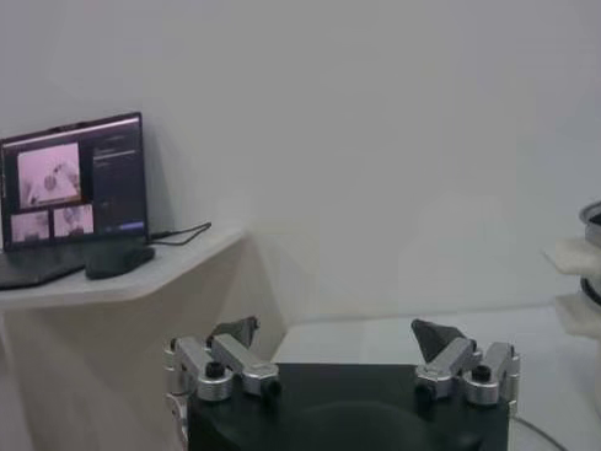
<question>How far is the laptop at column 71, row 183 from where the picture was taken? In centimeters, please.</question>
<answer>84.9</answer>
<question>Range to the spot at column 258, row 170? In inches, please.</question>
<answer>31.4</answer>
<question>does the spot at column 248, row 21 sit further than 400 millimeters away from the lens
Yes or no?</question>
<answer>Yes</answer>
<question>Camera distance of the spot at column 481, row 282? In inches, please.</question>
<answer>28.2</answer>
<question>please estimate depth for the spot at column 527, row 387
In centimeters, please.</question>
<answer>48.6</answer>
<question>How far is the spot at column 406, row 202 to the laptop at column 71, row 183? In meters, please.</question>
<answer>0.673</answer>
